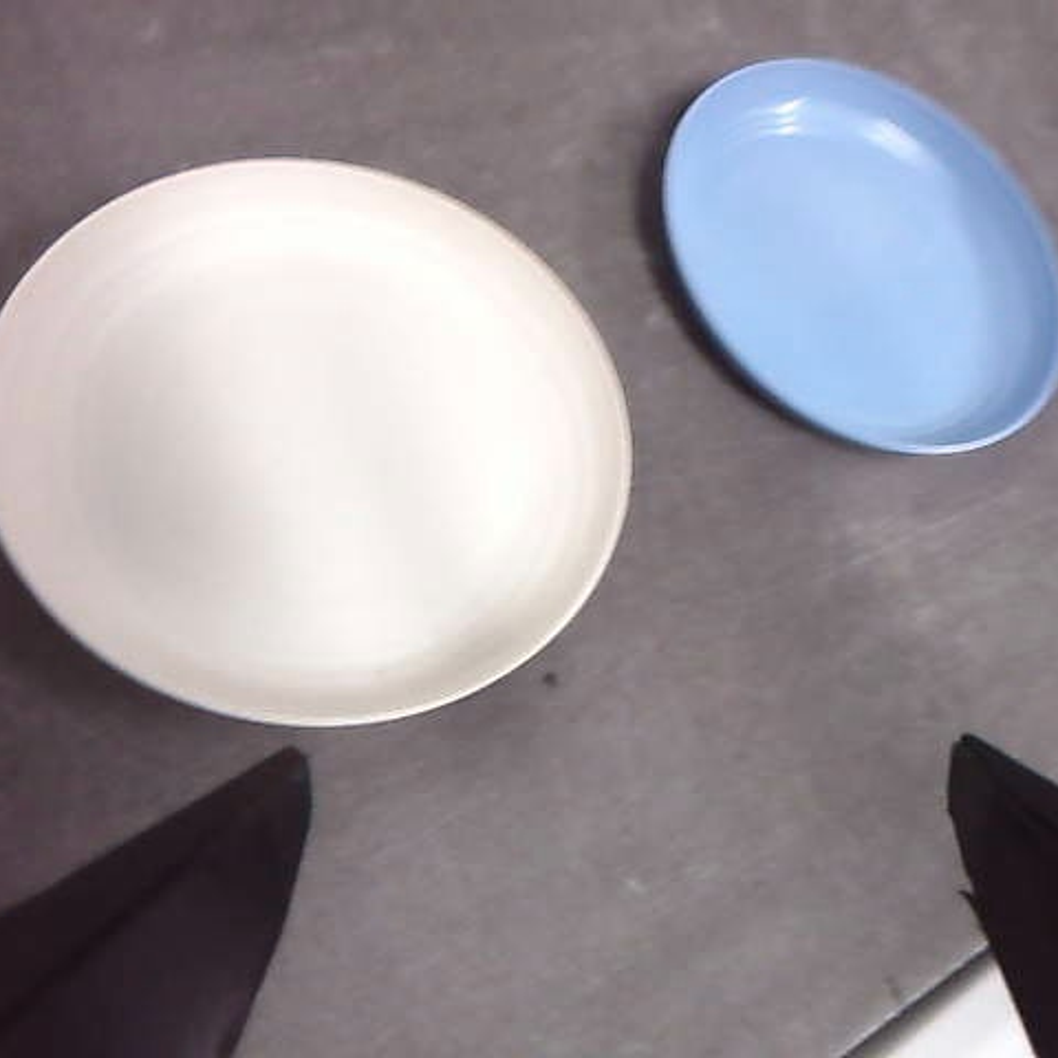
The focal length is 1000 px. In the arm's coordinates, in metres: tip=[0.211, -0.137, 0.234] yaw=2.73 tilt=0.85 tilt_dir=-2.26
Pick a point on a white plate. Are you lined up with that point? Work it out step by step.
White plate: pixel (300, 437)
Spot straight below the gripper: (428, 919)
Error right in the picture ≈ -0.058 m
Error up in the picture ≈ 0.154 m
Picture right, in the arm's axes = (cos(yaw), sin(yaw)) = (cos(2.73), sin(2.73)) = (-0.916, 0.400)
Picture up, in the arm's axes = (-sin(yaw), cos(yaw)) = (-0.400, -0.916)
Move = error right · picture right + error up · picture up = -0.058 · (-0.916, 0.400) + 0.154 · (-0.400, -0.916) = (-0.008, -0.164) m
Goal = tip + move = (0.211, -0.137) + (-0.008, -0.164) = (0.203, -0.301) m
Length of the move = √((-0.008)² + (-0.164)²) = 0.164 m
Lined up (within 0.02 m)? 0.164 ≥ 0.02, so no
